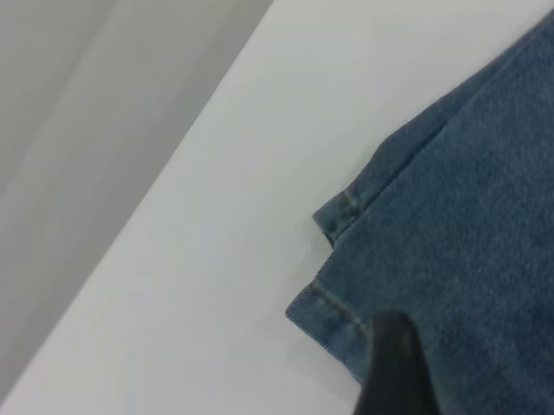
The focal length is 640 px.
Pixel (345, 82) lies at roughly 27.0 cm from the camera.
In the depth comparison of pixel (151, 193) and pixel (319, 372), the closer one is pixel (319, 372).
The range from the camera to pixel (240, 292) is 27.2 cm.
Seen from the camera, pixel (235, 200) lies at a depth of 28.3 cm.
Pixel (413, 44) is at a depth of 25.9 cm.
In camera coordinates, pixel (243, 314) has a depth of 26.9 cm.
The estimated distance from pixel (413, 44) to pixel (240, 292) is 12.4 cm.
